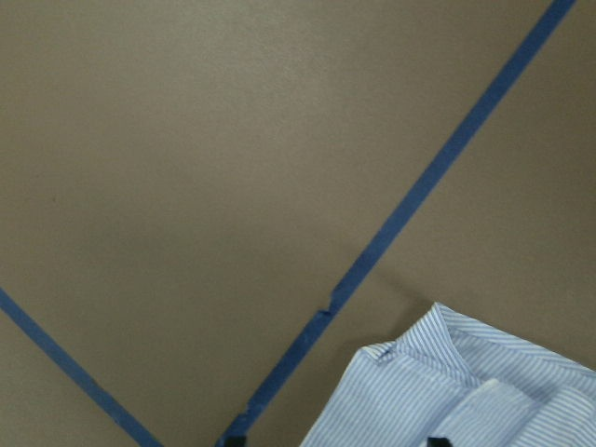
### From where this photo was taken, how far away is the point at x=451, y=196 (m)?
0.230 meters

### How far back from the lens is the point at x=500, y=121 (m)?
0.233 meters

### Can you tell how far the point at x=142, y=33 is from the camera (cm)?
27.9 centimeters

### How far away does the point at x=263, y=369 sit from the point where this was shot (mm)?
239 millimeters

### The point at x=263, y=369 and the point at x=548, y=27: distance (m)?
0.244 meters

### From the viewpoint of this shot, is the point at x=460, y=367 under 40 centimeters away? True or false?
true

